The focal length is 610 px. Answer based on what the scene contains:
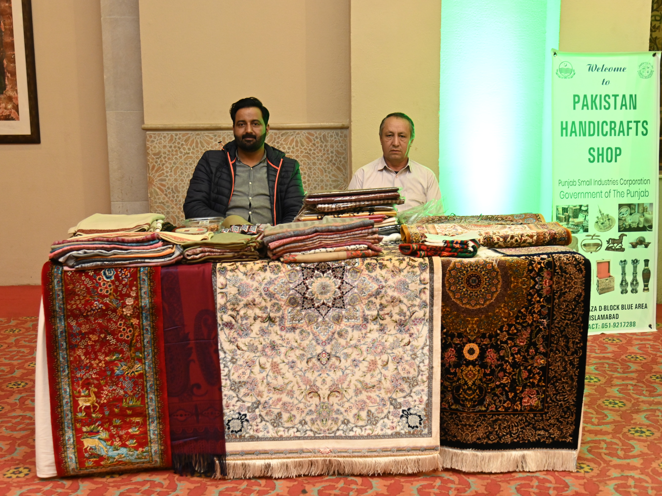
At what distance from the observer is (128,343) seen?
228cm

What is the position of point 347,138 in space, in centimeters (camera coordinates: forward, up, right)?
(520, 94, 14)

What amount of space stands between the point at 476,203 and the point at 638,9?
6.34 feet

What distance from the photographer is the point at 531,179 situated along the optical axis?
5.03 metres

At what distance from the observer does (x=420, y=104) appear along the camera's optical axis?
4677 mm

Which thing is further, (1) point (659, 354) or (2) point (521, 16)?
(2) point (521, 16)

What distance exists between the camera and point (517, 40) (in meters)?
4.92

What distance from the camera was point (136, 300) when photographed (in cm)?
226

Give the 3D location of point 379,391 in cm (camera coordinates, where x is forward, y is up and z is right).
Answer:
(231, -55, 19)

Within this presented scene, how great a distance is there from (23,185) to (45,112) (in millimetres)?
700

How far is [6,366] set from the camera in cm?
360

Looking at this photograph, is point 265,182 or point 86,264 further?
point 265,182

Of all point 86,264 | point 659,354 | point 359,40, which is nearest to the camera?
point 86,264

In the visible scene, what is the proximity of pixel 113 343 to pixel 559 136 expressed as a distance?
3389 mm

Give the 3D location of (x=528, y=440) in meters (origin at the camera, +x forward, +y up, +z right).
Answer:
(2.35, -0.75, 0.77)

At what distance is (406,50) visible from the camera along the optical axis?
15.1ft

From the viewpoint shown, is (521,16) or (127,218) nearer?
(127,218)

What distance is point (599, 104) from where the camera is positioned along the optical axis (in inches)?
172

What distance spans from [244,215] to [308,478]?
76.0 inches

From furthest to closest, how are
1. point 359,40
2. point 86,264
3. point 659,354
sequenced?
point 359,40 > point 659,354 > point 86,264

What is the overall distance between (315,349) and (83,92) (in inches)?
169

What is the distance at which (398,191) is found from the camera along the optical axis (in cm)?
285

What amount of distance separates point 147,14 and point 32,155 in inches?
69.0
